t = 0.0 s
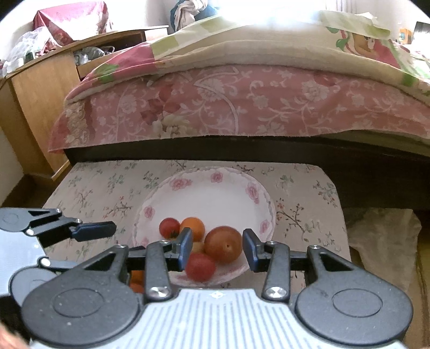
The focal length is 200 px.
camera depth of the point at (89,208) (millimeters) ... 324
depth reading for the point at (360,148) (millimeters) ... 282
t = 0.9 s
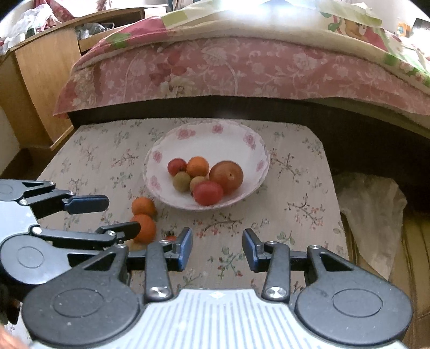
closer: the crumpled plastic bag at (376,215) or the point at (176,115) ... point at (176,115)
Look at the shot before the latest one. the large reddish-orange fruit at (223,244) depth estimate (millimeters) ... 202
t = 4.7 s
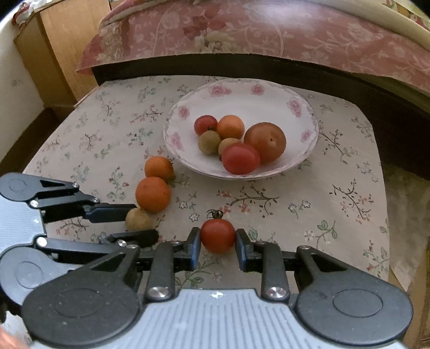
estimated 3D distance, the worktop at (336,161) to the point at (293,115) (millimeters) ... 81
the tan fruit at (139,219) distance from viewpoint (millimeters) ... 174
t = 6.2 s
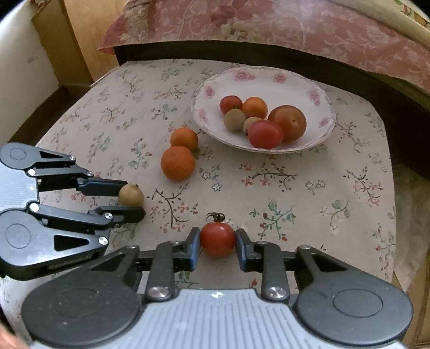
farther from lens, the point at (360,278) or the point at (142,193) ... point at (142,193)
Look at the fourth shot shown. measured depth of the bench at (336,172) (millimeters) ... 198
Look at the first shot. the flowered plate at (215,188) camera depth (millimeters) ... 303
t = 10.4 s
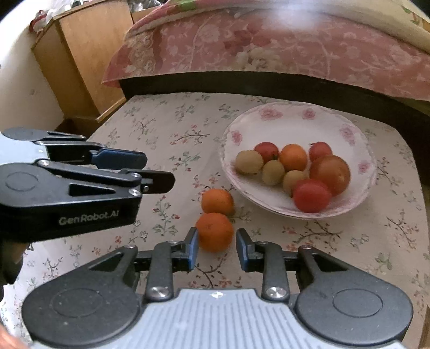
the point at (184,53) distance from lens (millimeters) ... 326
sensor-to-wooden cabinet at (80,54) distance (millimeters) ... 518
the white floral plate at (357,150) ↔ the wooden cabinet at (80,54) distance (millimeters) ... 905
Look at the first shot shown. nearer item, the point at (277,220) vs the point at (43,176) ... point at (277,220)
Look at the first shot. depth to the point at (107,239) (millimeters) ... 273
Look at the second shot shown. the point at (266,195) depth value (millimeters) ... 268
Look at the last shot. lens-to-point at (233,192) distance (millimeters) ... 222
